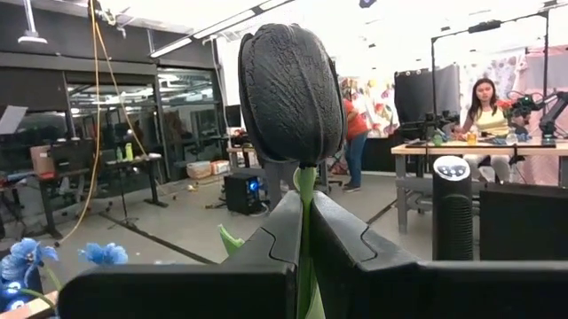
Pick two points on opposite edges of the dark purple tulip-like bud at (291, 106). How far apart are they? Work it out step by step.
Physical span ≈ 4.5 cm
Edge pixels: (274, 24), (304, 163)
Span in the image = √((304 - 274)² + (163 - 24)²) = 142 px
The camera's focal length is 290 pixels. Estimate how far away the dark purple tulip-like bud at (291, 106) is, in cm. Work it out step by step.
Depth = focal length × physical span / span in the image = 290 × 4.5 / 142 = 9.2 cm
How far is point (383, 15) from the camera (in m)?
4.567
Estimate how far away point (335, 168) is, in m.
4.960
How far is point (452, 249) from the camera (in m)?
1.045
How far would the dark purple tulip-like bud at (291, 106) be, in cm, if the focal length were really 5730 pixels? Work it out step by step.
Depth = focal length × physical span / span in the image = 5730 × 4.5 / 142 = 181.6 cm
